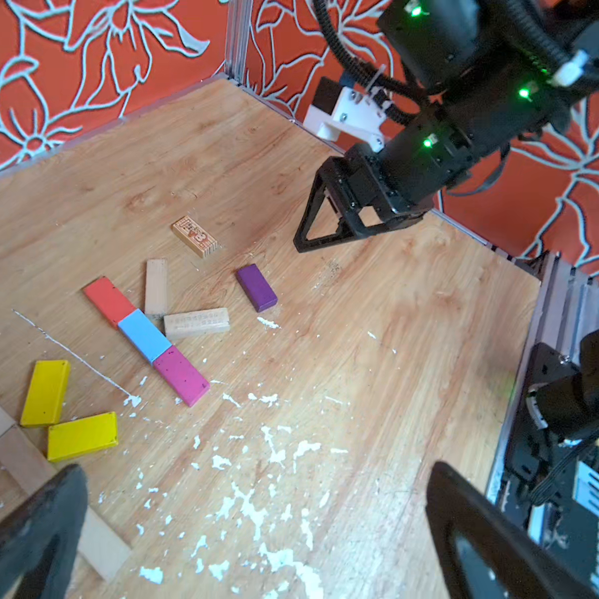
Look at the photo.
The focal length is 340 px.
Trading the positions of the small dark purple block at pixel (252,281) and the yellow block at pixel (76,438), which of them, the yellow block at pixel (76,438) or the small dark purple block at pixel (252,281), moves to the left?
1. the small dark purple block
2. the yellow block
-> 1
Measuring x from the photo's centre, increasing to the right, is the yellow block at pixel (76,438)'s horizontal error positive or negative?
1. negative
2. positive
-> 1
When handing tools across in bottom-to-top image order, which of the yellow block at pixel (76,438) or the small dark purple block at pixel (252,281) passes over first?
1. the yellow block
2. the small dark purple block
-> 1
